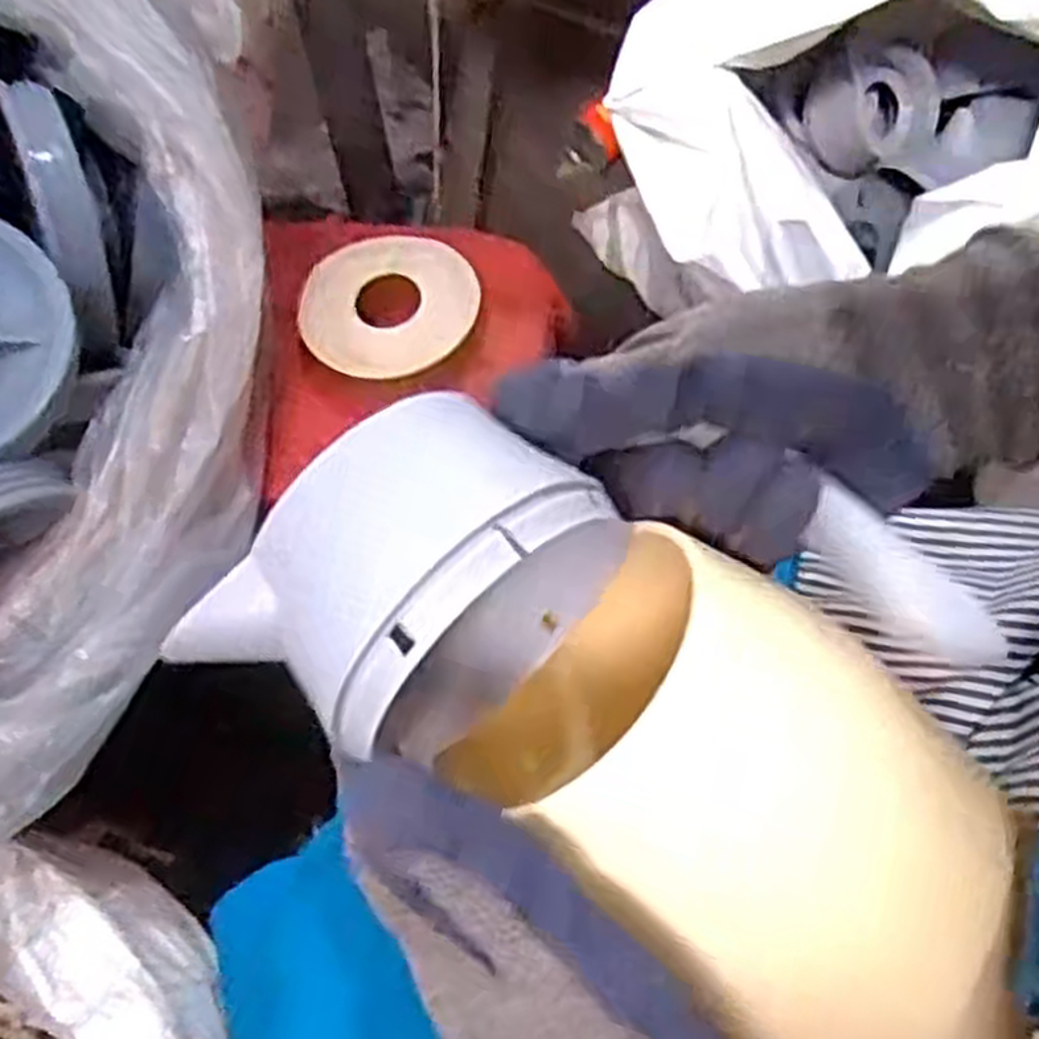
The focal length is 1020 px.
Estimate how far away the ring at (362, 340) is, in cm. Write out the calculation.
Opposite edges: (297, 308), (480, 307)
Real span ≈ 10.0 cm
Span in the image = √((480 - 297)² + (308 - 307)²) = 183 px
Depth = focal length · real span / span in the image = 1020 · 10.0 / 183 = 55.7 cm
